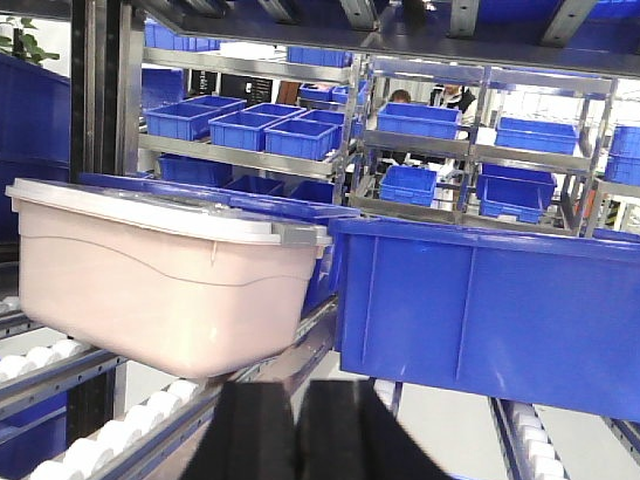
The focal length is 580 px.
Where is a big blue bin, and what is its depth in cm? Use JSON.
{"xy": [503, 312], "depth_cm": 58.7}
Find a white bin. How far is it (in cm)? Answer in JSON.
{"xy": [157, 275], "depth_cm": 51.3}
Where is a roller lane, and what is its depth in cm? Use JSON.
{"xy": [93, 451], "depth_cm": 39.2}
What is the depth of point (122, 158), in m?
0.95
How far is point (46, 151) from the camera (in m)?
0.93
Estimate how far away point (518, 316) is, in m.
0.58
